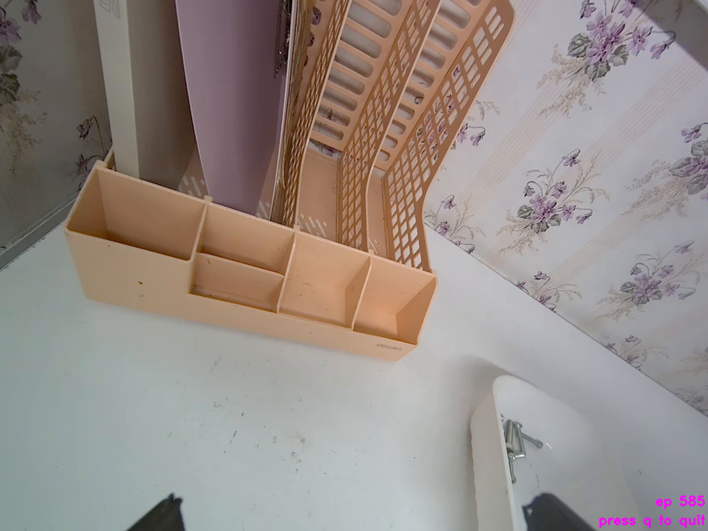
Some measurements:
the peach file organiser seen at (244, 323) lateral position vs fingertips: 0.118 m left
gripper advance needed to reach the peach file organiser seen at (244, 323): 0.254 m
